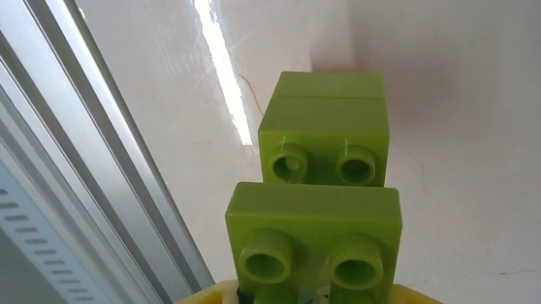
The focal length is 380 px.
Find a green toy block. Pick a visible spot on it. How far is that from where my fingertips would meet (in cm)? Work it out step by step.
Where the fingertips would meet: at (313, 300), depth ≈ 9.4 cm
Green toy block: at (315, 247), depth ≈ 7.3 cm
Ahead = object depth - fingertip depth = 7.3 - 9.4 = -2.1 cm
Right of the fingertips ≈ 0.0 cm
Down from the fingertips ≈ -1.8 cm
Straight-line distance = √(ahead² + right² + down²) = √((-2.1)² + 0.0² + (-1.8)²) = 2.8 cm
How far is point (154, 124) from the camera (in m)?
0.196
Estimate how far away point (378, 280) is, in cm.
7.0
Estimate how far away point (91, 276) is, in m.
0.283
